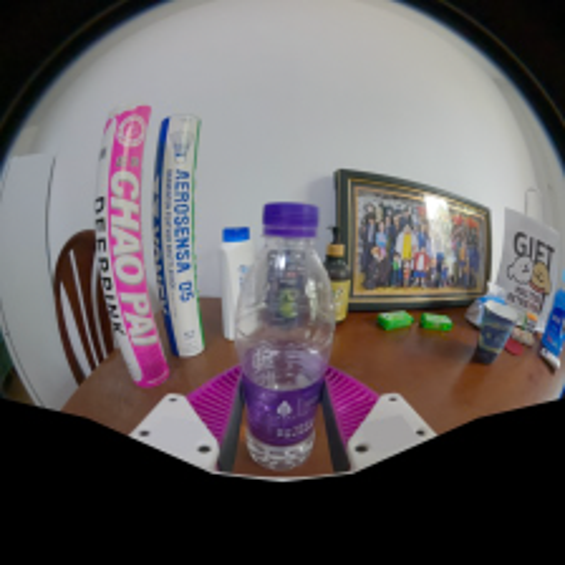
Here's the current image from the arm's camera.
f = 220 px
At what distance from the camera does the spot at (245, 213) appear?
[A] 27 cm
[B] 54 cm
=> B
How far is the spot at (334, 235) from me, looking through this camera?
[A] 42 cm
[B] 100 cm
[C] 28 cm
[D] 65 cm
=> A
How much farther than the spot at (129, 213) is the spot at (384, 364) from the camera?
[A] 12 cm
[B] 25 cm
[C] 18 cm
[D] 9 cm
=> A
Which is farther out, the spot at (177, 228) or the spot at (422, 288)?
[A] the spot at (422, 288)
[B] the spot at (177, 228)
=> A
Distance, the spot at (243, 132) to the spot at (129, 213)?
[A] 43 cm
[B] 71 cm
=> A
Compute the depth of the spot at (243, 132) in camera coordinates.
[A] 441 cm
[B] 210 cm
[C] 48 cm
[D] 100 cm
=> C
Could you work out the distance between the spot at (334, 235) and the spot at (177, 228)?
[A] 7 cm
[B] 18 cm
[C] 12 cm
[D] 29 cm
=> D
